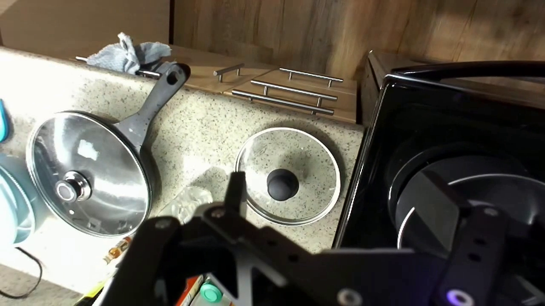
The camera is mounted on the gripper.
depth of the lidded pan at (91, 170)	57.1 cm
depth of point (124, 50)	65.4 cm
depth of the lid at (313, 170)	54.2 cm
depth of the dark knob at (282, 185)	50.5 cm
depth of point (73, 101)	62.2 cm
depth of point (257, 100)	60.2 cm
